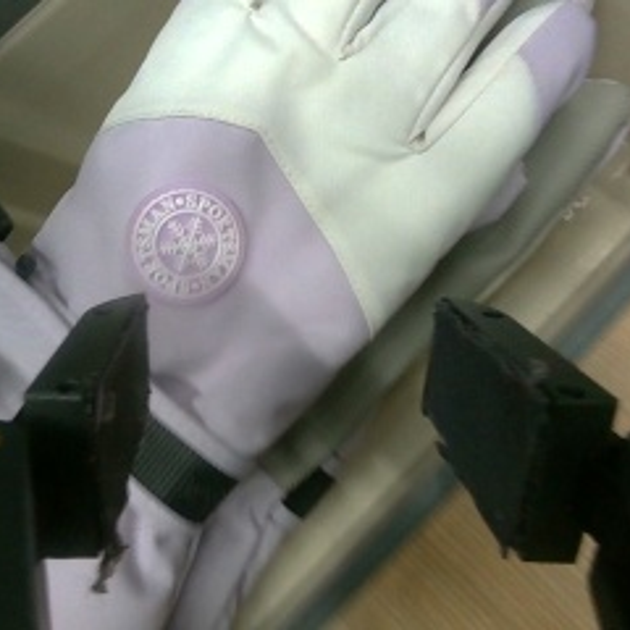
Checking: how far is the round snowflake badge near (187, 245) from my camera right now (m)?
0.144 m
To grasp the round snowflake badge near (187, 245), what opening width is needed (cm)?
2.8 cm
